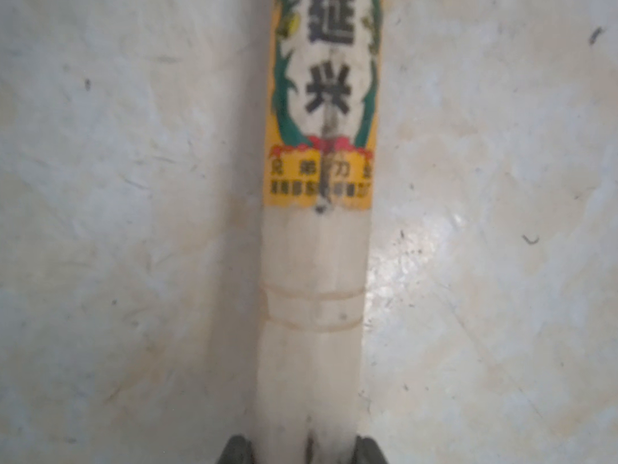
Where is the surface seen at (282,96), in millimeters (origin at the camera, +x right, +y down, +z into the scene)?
(-5, -23, 71)

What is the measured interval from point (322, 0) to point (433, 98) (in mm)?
40

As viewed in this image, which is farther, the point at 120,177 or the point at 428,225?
the point at 428,225

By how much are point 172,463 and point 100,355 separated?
0.032 metres

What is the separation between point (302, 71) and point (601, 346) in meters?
0.123

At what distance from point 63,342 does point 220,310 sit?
0.035 meters

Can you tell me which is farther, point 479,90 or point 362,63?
point 479,90

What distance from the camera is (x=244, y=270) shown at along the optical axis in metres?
0.091

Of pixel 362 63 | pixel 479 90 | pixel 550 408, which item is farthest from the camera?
pixel 550 408

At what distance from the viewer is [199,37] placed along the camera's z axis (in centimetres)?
8.0

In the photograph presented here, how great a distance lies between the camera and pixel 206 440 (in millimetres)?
95

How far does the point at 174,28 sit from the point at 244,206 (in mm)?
38

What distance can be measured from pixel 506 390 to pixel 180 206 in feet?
0.348

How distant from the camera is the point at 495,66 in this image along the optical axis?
0.323 ft

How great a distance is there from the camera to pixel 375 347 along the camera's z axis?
0.104 m

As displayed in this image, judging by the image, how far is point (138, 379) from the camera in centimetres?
8.9

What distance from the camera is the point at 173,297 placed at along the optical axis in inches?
3.45

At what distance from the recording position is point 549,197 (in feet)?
0.360

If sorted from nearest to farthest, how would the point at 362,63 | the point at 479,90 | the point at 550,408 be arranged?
1. the point at 362,63
2. the point at 479,90
3. the point at 550,408

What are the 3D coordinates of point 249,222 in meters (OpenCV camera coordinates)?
(-0.014, -0.002, 0.089)

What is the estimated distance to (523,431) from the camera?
12.3 centimetres

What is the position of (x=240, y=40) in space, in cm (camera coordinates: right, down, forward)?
(-1.5, -3.8, 8.2)

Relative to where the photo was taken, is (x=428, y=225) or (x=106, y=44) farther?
(x=428, y=225)
